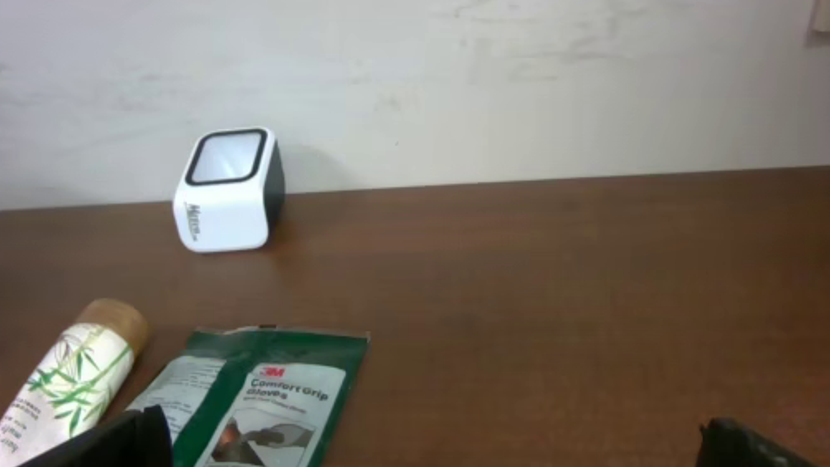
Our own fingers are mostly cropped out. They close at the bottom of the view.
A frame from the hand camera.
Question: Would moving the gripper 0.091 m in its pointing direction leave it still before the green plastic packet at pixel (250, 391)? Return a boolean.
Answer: true

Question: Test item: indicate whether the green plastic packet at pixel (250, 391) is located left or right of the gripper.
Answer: The answer is left.

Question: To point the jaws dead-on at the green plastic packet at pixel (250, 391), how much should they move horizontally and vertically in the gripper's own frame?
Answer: It's 0.108 m to the left and 0.150 m down in the gripper's frame.

